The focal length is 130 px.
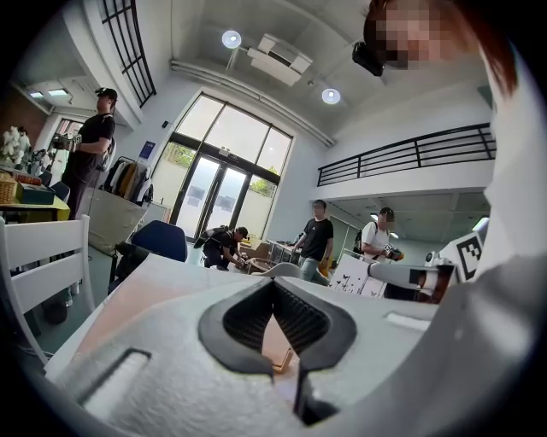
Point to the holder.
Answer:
(281,363)

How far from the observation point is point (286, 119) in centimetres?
387.7

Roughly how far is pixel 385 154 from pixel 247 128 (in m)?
4.10

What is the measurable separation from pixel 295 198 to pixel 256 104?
3395mm

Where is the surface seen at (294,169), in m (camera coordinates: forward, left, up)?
(4.101, -0.701, 1.518)

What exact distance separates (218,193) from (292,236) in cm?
264.3

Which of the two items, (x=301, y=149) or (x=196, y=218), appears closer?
(x=196, y=218)

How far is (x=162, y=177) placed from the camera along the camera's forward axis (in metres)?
2.77

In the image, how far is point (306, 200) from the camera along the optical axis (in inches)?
169.89

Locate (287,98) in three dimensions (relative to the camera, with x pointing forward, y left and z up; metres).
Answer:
(3.614, -0.507, 4.113)

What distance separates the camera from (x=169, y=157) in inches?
110.93

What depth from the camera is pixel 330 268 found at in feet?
15.44

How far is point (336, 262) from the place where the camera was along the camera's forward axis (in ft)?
16.68

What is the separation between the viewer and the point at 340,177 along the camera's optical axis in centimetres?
365.7

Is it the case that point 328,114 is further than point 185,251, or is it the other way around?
point 328,114

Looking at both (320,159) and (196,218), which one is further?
(320,159)

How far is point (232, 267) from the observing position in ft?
8.62

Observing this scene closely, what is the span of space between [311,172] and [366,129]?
7.680ft
